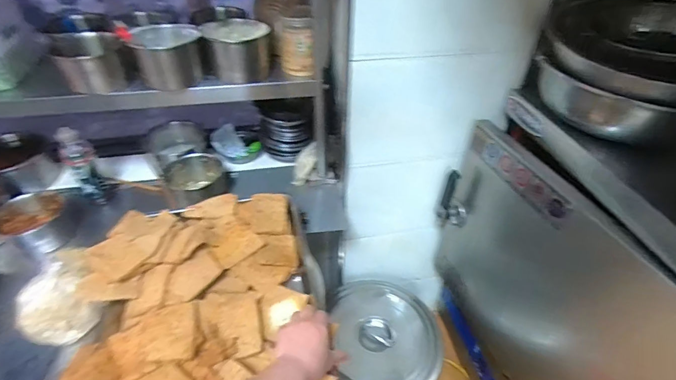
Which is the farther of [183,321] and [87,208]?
[87,208]

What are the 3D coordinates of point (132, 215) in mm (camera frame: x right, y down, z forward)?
(-473, 59, 849)

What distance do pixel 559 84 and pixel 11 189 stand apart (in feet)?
4.697

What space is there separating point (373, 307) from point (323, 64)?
80.3cm

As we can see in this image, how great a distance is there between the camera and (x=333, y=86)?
2.962ft

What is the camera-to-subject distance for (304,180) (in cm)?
112.2

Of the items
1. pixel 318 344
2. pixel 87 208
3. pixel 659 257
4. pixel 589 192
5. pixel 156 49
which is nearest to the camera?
pixel 318 344

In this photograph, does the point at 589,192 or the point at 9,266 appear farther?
the point at 9,266

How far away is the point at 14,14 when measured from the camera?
91.0 centimetres

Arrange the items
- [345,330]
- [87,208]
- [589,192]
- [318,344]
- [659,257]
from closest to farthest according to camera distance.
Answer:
[318,344] → [659,257] → [589,192] → [87,208] → [345,330]

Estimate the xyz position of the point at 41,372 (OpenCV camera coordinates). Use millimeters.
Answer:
(-583, 359, 720)

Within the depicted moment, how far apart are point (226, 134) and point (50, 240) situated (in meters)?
0.559

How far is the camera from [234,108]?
1.355 metres

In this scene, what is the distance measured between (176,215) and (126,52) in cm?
38.4

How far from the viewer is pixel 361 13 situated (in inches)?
30.28

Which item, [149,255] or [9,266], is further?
[9,266]

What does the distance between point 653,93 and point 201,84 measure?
0.962 meters

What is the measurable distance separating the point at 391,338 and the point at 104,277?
2.701 feet

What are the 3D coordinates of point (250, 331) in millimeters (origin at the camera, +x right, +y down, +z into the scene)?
(-158, 257, 659)

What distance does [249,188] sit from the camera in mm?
1156

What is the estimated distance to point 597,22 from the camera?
29.94 inches

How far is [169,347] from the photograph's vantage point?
0.607 metres

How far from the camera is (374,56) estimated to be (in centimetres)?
84.4
